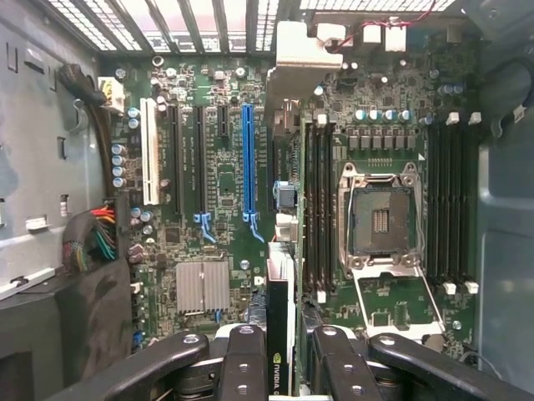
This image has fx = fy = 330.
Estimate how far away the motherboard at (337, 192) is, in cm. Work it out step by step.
Actual size ≈ 31.5 cm
Endpoints: (116, 189), (474, 194)
Size in the image = √((474 − 116)² + (194 − 189)²) = 358 px
Depth = focal length × actual size / size in the image = 330 × 31.5 / 358 = 29.0 cm
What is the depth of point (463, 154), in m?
0.290
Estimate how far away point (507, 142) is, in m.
0.266
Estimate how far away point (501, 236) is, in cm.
27.1
